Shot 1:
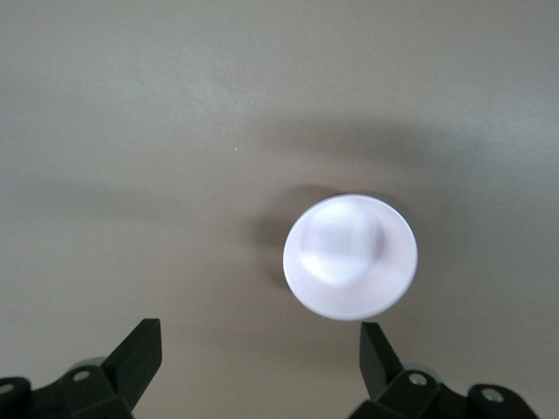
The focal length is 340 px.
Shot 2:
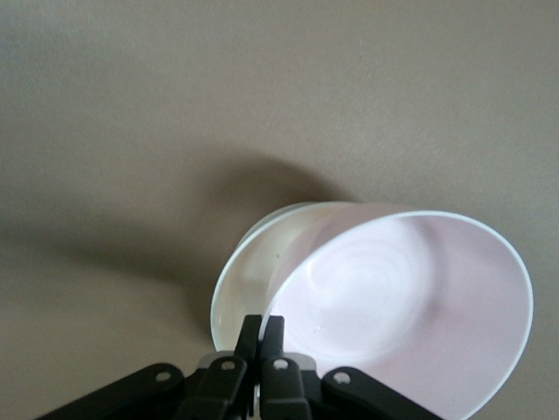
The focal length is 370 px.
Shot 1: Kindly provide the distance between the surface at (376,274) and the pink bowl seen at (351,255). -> 3.2 centimetres.
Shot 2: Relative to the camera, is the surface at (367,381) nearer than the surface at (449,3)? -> Yes.
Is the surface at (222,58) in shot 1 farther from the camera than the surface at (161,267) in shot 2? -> Yes.
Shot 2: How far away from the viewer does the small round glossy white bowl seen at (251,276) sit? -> 21.1 centimetres.
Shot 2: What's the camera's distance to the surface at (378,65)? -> 20.8 centimetres.
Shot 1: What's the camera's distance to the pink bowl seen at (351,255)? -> 34.6 centimetres.
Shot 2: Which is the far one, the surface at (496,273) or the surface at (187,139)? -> The surface at (187,139).
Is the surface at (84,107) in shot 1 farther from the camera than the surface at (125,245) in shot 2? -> Yes.
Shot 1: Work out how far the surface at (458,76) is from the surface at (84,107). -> 34.8 centimetres.
